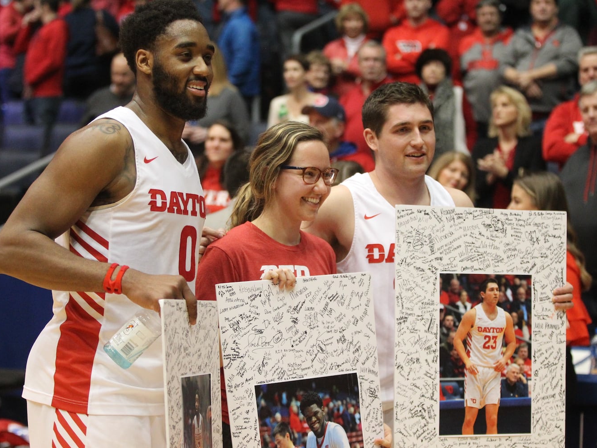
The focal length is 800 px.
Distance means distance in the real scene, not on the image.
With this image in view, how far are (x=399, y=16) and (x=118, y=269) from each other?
24.7 feet

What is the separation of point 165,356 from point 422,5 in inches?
267

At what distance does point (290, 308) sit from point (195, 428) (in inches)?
19.6

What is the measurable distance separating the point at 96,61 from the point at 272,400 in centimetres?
848

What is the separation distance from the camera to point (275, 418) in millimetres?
2517

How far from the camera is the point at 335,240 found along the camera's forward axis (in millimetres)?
3304

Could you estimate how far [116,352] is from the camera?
7.24 feet

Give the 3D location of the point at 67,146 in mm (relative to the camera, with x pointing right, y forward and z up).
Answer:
(-676, 2368, 226)

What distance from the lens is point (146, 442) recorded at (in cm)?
244

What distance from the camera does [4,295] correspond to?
6.66m

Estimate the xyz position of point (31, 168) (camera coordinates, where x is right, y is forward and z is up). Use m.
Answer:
(-2.99, 9.07, 0.62)

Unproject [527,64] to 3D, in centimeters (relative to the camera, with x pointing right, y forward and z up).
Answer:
(218, 761, 151)

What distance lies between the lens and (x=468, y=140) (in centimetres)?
740

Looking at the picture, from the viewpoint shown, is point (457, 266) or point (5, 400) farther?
point (5, 400)

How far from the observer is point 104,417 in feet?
7.85

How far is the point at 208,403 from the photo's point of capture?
8.02 ft

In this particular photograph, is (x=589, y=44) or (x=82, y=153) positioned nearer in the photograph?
(x=82, y=153)

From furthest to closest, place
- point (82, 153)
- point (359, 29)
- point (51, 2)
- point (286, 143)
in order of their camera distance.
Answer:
point (51, 2) → point (359, 29) → point (286, 143) → point (82, 153)

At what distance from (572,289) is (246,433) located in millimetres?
1285

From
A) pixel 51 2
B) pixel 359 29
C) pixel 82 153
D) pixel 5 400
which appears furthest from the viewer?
pixel 51 2

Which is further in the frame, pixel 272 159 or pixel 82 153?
pixel 272 159

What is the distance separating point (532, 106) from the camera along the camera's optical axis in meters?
7.57

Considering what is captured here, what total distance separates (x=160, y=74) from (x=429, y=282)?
1125 millimetres
